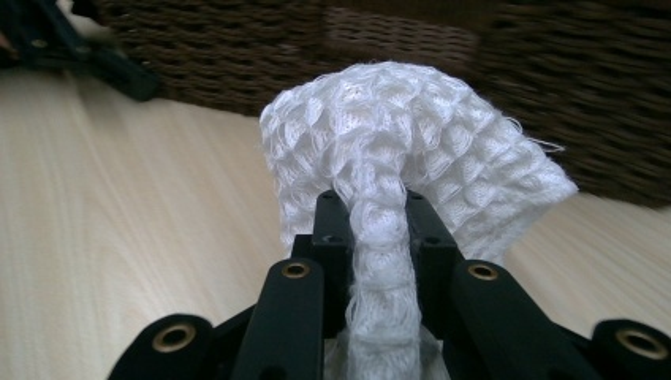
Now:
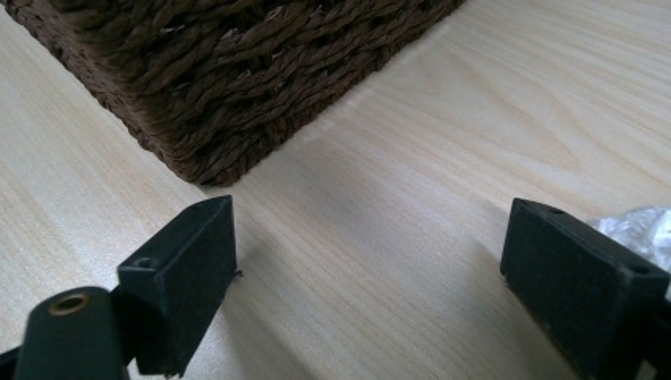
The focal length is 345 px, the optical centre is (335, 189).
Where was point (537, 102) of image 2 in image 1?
[555, 288]
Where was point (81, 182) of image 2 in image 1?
[239, 288]
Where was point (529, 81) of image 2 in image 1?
[552, 269]
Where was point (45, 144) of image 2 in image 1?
[217, 253]
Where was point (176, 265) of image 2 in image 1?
on the gripper
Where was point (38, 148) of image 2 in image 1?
[214, 255]
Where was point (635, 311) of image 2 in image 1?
on the gripper
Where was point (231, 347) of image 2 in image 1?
out of view
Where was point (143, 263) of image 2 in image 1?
on the gripper
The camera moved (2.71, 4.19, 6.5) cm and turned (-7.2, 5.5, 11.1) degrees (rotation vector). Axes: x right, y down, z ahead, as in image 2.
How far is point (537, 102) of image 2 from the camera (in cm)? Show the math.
In image 1: (555, 288)
Lens distortion: small
With the camera's turn undone = (555, 288) rotated by (7.2, -5.5, -11.1) degrees = (517, 201)
Shift in y = 201 - 102 = 99 px
Pixels from centre = 201 - 189 = 12 px
Depth = (focal length × move down - pixels from centre × move ahead) / shift = (345 × 4.19 - 12 × 6.5) / 99 = (1445.55 - 78) / 99 = 1367.55 / 99 = 13.8 cm
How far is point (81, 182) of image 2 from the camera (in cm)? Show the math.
In image 1: (239, 288)
Lens distortion: small
With the camera's turn undone = (239, 288) rotated by (7.2, -5.5, -11.1) degrees = (223, 264)
Shift in x = 223 - 81 = 142 px
Pixels from centre = 223 - 335 = -112 px
Depth = (focal length × move right - pixels from centre × move ahead) / shift = (345 × 2.71 - (-112) × 6.5) / 142 = (934.95 - (-728)) / 142 = 1662.95 / 142 = 11.7 cm
